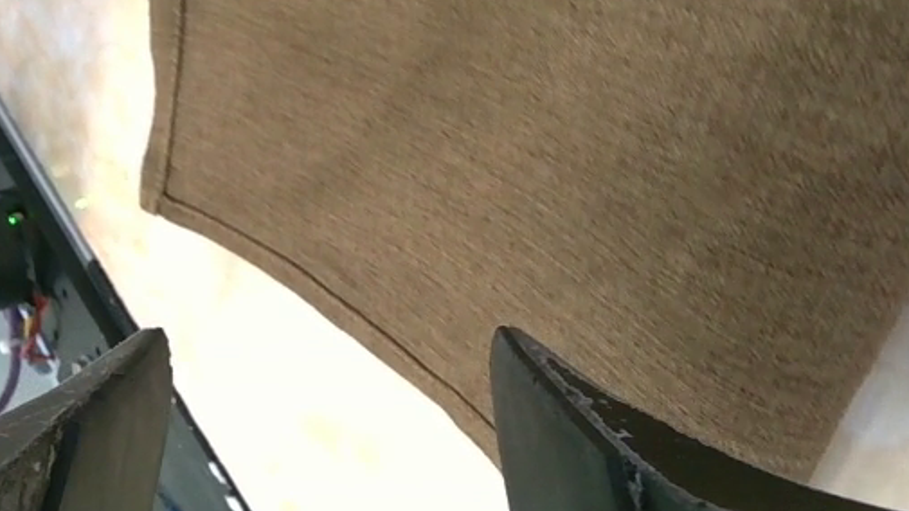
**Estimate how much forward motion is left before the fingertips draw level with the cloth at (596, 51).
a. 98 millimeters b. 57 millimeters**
b

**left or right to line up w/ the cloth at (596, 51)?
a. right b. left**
a

